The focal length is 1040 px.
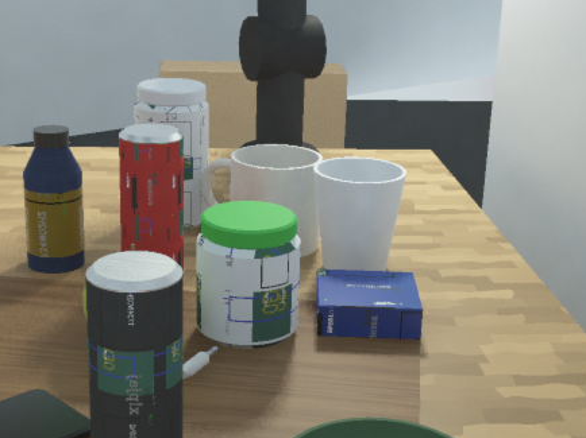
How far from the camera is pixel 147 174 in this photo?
2.762 feet

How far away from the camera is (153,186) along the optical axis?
0.846 meters

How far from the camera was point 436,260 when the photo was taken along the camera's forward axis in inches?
38.26

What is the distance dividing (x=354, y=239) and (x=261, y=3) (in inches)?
13.89

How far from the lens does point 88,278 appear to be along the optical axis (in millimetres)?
563

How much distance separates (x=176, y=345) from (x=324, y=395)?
0.565 feet

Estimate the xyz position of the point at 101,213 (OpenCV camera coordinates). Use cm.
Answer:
(-19.6, -0.6, 106.6)

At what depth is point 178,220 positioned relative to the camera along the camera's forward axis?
87.1 centimetres

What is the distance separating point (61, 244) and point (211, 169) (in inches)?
6.75

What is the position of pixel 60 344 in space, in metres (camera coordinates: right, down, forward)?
(-0.174, 0.094, 0.777)

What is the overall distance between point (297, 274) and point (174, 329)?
0.225 m

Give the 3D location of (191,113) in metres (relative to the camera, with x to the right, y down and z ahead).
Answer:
(-0.097, -0.100, 0.984)

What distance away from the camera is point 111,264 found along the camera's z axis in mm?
573

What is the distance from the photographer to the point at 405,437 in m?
0.621

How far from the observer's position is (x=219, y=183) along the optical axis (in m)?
1.177

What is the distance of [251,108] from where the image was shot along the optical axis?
8.377 feet
